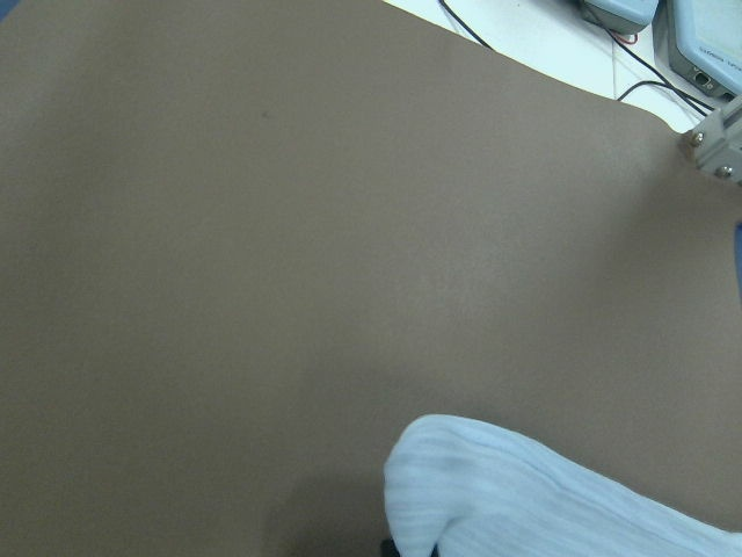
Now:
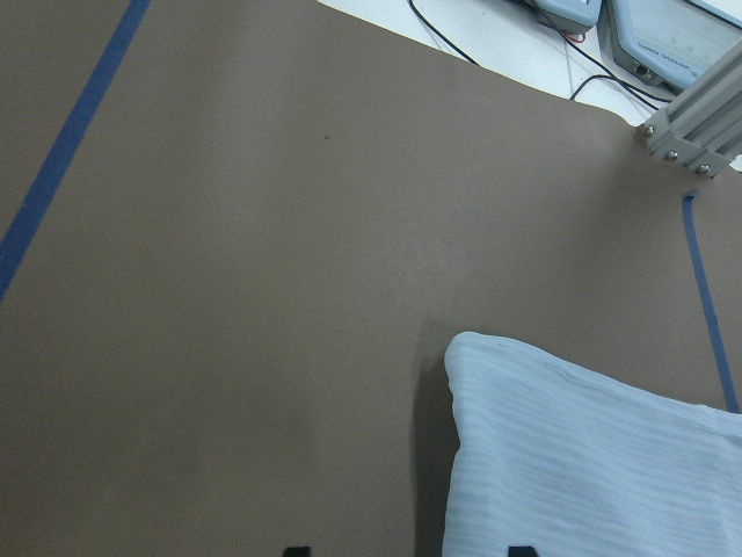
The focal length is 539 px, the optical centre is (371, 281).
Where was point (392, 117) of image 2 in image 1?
[360, 98]
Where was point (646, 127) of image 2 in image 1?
[694, 133]
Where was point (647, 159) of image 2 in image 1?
[693, 174]
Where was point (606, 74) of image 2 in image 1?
[660, 81]
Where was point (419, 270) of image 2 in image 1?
[360, 293]
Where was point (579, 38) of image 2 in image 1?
[630, 39]
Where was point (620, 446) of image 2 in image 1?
out of view
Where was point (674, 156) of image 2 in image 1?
[728, 171]
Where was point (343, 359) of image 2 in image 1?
[226, 406]
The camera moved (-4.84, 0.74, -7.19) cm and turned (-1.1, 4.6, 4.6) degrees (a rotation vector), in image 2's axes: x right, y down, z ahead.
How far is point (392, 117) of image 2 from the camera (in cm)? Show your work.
Same point in image 1: (360, 98)
Lens distortion: small
Corrected for the turn = (360, 98) rotated by (1.1, -4.6, -4.6) degrees = (301, 88)
Shift in x = 301 - 392 = -91 px
Pixels from centre = 301 - 371 = -70 px
Depth = (focal length * move right - pixels from centre * move ahead) / shift = (539 * (-4.84) - (-70) * (-7.19)) / (-91) = (-2608.76 - 503.3) / (-91) = -3112.06 / (-91) = 34.2 cm
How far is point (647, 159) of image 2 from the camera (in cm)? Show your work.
Same point in image 1: (693, 174)
Lens distortion: small
Corrected for the turn = (693, 174) rotated by (1.1, -4.6, -4.6) degrees = (629, 145)
Shift in x = 629 - 647 = -18 px
Pixels from centre = 629 - 371 = 258 px
Depth = (focal length * move right - pixels from centre * move ahead) / shift = (539 * (-4.84) - 258 * (-7.19)) / (-18) = (-2608.76 - (-1855.02)) / (-18) = -753.74 / (-18) = 41.9 cm
